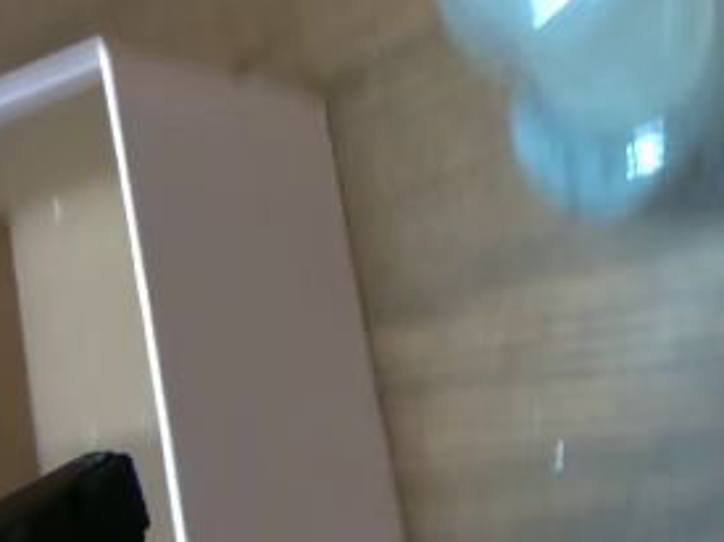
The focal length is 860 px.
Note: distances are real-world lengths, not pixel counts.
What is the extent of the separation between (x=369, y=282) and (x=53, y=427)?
17.9cm

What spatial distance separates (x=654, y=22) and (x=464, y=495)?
21.5 cm

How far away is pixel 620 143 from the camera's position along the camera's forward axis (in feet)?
0.543

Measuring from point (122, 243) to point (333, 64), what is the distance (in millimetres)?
129

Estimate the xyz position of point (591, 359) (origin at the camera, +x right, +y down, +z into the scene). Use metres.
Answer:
(0.078, 0.030, 0.284)

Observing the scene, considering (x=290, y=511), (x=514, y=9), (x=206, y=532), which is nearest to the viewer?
(x=514, y=9)

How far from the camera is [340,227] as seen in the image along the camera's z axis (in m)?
0.333

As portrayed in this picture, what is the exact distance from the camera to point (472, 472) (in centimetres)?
31.1

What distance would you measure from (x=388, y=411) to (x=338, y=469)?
3.5cm

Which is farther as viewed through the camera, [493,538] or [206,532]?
[493,538]

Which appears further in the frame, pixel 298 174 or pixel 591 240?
pixel 298 174

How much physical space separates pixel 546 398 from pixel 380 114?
12.3cm

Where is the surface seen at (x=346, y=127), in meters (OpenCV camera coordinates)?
(-0.005, -0.056, 0.336)

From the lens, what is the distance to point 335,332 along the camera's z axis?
1.040 ft

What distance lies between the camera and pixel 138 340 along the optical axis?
39.7 centimetres

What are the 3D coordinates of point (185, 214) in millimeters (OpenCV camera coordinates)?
(-51, -18, 268)

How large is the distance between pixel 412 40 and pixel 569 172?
155mm

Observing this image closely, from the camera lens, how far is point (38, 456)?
43.1 cm

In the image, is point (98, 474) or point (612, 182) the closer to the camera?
point (98, 474)

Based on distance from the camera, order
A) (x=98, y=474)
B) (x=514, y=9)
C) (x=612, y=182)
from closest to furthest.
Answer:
1. (x=98, y=474)
2. (x=514, y=9)
3. (x=612, y=182)

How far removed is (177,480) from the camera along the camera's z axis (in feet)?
0.808

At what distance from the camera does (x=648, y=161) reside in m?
0.169

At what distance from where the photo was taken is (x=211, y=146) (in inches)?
11.17
